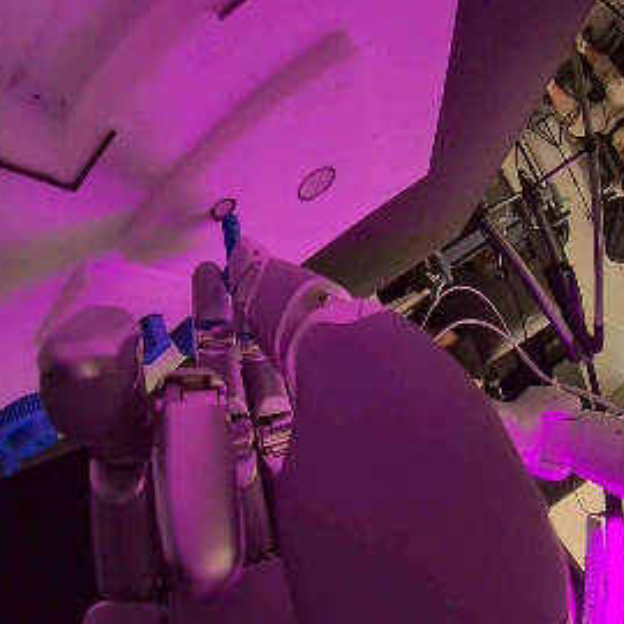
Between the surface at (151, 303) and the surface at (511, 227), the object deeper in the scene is the surface at (511, 227).
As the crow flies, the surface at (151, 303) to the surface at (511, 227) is 1516 mm.
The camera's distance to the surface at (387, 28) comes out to 101 mm.
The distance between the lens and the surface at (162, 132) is 90 mm.
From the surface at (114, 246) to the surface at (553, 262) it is 778 mm.
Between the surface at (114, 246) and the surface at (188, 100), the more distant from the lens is the surface at (114, 246).
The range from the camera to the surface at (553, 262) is 575 mm.
